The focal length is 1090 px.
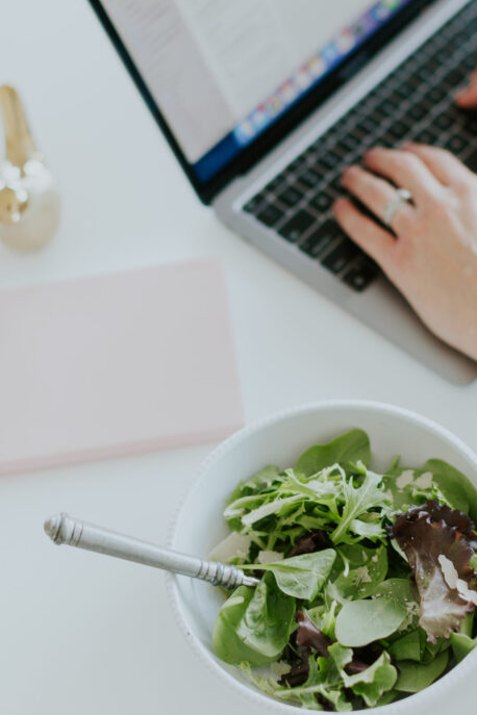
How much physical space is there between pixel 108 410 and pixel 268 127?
0.92 feet

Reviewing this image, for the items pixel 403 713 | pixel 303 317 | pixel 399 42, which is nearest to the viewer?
pixel 403 713

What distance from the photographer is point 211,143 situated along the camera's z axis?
0.86m

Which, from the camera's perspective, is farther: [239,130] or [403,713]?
[239,130]

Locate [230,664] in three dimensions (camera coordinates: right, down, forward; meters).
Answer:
(0.00, 0.17, 0.61)

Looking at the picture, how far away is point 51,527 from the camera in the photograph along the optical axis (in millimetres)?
560

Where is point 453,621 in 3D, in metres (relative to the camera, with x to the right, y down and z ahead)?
(0.11, 0.14, 0.59)

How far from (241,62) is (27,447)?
34cm

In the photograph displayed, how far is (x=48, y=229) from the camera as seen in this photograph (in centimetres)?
87

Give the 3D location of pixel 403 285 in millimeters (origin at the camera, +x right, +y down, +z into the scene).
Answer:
(123, -53, 806)

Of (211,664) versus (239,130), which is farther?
(239,130)

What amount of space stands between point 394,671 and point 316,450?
0.15 meters

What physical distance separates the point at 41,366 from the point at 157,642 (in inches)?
8.9

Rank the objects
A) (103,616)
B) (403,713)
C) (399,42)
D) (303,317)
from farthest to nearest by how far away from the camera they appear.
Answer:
(399,42) > (303,317) > (103,616) > (403,713)

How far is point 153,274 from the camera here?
85cm

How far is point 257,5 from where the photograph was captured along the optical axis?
85 cm

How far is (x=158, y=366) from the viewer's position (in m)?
0.80

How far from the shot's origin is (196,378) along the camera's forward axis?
789 millimetres

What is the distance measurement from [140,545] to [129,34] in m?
0.39

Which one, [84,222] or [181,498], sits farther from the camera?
[84,222]

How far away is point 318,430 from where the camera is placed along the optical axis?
0.69 metres

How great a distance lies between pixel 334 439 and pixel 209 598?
12 centimetres

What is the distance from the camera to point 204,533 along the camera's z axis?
2.17 feet
